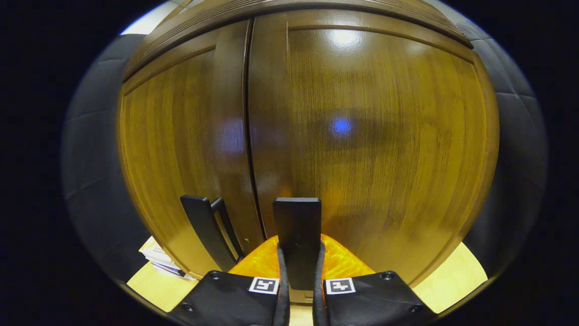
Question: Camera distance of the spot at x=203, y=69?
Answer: Roughly 0.112 metres

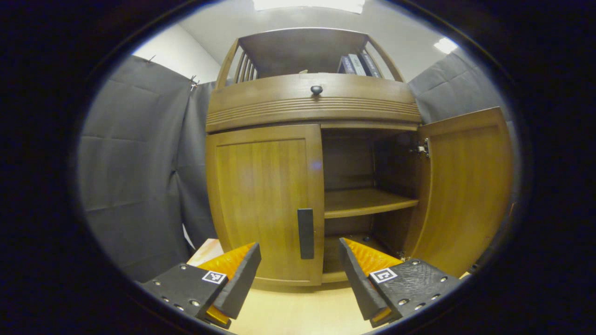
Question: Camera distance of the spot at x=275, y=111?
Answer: Roughly 0.329 metres

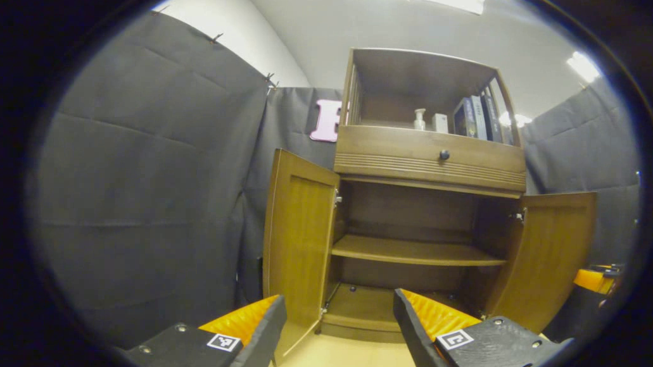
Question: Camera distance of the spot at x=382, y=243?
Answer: Roughly 0.693 metres

